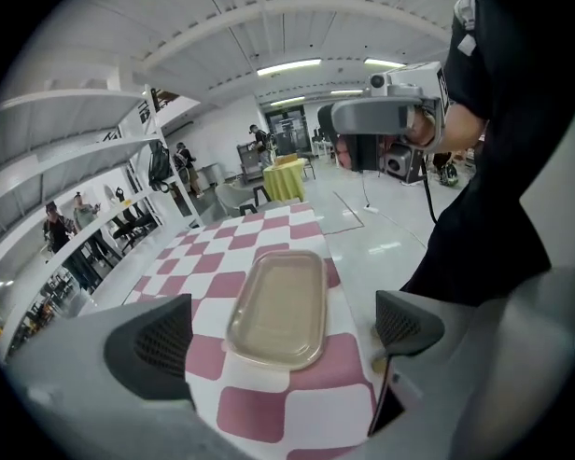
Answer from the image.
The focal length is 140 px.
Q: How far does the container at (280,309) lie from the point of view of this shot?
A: 7.6 in.
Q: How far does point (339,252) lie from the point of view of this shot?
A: 49.5 in.
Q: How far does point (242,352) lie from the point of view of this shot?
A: 5.7 in.
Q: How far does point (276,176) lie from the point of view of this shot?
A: 65.6 in.
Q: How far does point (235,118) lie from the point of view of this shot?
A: 147.9 in.
